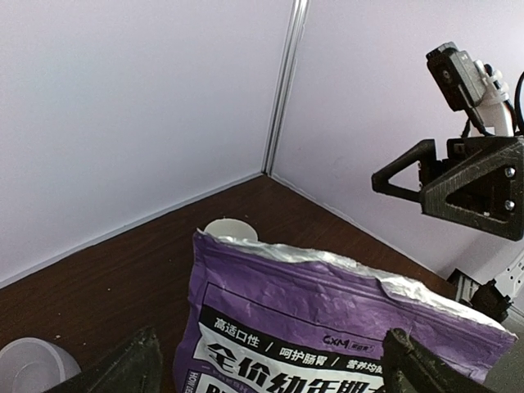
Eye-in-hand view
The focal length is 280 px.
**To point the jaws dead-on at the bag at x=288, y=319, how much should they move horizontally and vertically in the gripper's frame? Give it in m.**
right 0.011 and down 0.055

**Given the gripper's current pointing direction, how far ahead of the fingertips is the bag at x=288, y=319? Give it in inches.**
2.5

